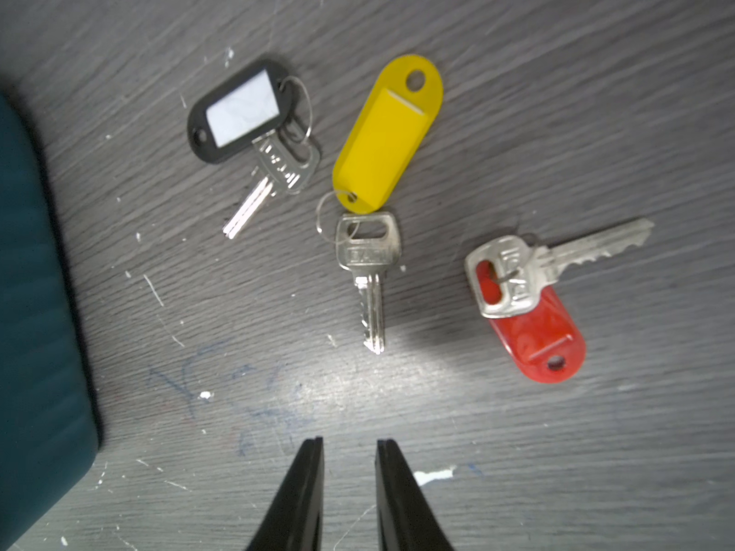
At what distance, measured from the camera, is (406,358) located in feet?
0.415

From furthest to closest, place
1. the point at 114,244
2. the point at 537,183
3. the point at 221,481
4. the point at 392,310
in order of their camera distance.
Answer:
the point at 221,481 → the point at 114,244 → the point at 392,310 → the point at 537,183

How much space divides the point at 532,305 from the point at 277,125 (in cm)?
10.5

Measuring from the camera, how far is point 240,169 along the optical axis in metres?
0.123

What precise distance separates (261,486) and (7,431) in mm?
118

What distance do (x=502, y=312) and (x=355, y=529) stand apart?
0.133 meters

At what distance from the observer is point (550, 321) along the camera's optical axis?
0.344ft

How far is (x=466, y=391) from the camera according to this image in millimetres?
123

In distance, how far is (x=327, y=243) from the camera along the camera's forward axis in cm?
12.3

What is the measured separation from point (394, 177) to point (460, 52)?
39 millimetres

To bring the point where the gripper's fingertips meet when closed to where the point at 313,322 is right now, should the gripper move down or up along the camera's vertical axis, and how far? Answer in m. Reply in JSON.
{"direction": "up", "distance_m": 0.032}

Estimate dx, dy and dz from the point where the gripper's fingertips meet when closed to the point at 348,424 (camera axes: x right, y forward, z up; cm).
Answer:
(-0.7, 4.8, -1.3)

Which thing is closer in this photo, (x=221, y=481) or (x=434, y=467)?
(x=434, y=467)

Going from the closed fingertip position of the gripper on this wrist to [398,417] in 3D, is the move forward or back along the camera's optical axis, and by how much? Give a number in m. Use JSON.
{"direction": "forward", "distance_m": 0.040}

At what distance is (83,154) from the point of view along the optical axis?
0.463 ft

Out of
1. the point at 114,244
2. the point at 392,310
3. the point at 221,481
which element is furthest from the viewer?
the point at 221,481

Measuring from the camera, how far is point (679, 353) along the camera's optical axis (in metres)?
0.101

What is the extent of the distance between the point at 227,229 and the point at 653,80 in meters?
0.148

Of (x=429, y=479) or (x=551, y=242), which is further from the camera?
(x=429, y=479)

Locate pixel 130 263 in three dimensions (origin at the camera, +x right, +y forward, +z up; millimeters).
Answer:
(-119, 151, 6)

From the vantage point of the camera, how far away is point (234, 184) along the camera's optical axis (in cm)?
12.5

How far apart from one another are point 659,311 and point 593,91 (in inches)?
2.61

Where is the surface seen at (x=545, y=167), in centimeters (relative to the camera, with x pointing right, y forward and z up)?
(5.5, 9.7, 3.1)

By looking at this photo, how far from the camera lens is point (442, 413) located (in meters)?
0.129

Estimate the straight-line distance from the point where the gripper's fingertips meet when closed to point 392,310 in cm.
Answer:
4.8

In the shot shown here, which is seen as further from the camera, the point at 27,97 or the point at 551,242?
the point at 27,97

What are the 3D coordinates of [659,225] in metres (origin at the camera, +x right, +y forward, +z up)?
(0.087, 0.094, 0.014)
